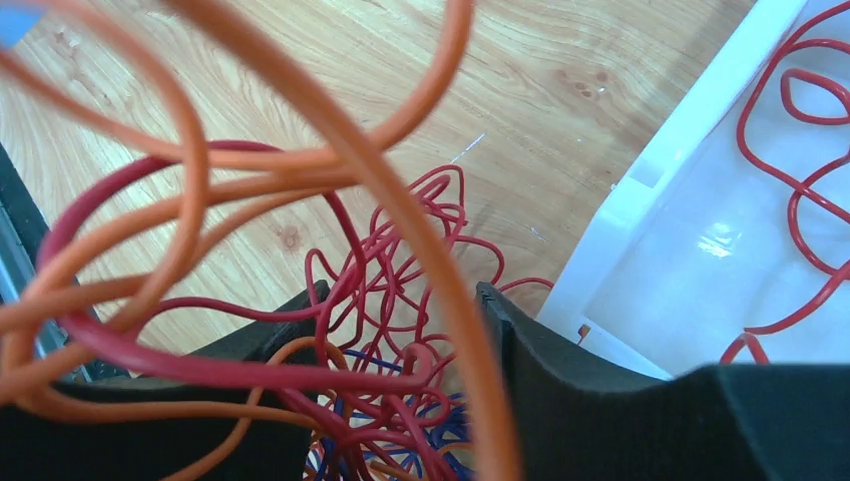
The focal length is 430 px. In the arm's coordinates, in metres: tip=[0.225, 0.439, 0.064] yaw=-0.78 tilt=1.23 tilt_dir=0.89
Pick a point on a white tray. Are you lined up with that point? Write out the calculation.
White tray: pixel (689, 271)
Spot straight below the gripper: (438, 318)
Offset right in the image ≈ 0.104 m
Offset up in the image ≈ 0.014 m
Image right, in the arm's axes = (cos(yaw), sin(yaw)) = (cos(-0.78), sin(-0.78)) = (0.711, -0.703)
Image up, in the arm's axes = (-sin(yaw), cos(yaw)) = (0.703, 0.711)
Move = offset right × image right + offset up × image up = 0.104 × (0.711, -0.703) + 0.014 × (0.703, 0.711) = (0.084, -0.063) m
New position = tip + move = (0.225, 0.439) + (0.084, -0.063) = (0.309, 0.376) m
Length of the move = √(0.084² + (-0.063)²) = 0.105 m
Lined up (within 0.02 m)? 0.105 ≥ 0.02, so no
